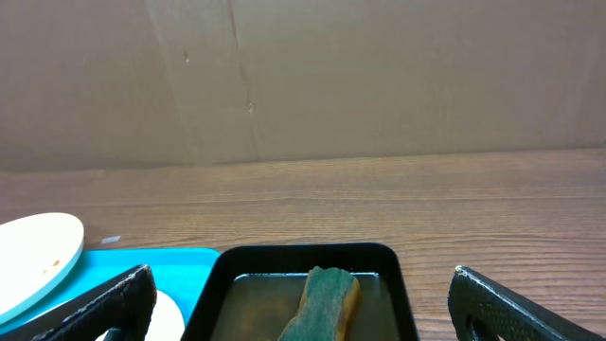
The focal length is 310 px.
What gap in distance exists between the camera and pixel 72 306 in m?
0.07

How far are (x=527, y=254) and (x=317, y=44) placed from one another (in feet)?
1.41

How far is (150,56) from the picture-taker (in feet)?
1.89

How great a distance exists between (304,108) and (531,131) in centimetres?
42.3

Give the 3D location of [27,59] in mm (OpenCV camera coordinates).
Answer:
(-543, -220, 608)

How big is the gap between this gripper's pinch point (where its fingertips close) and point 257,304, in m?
0.24

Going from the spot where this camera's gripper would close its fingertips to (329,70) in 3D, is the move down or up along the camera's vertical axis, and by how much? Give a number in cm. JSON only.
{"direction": "up", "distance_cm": 21.3}

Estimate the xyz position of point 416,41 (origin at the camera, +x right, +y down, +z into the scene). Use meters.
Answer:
(0.195, -0.216, 0.515)

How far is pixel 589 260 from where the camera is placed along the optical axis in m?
0.32

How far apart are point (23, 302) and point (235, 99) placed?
423 millimetres

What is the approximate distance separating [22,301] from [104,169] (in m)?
0.45

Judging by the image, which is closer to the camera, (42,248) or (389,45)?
(42,248)

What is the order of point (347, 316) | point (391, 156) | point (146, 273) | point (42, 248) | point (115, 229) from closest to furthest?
point (146, 273)
point (347, 316)
point (42, 248)
point (115, 229)
point (391, 156)

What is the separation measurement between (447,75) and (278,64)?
0.977ft

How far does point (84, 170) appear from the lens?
713 millimetres

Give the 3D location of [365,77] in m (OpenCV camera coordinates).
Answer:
(0.118, -0.165, 0.551)

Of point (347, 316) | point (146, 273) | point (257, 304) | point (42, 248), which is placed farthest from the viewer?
point (42, 248)

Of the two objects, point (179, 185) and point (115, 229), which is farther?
point (179, 185)

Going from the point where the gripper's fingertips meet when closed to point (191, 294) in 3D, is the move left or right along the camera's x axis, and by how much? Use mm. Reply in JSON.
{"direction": "left", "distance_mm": 117}

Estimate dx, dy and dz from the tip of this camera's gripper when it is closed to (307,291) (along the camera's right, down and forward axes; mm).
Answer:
(7, 80, 194)

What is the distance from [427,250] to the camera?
361 mm

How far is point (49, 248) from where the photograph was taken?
1.331ft

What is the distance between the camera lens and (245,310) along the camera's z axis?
11.91 inches

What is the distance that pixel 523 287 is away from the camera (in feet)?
0.99

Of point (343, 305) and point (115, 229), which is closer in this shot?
point (343, 305)

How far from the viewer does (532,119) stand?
553 millimetres

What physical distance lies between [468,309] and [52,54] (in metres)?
0.79
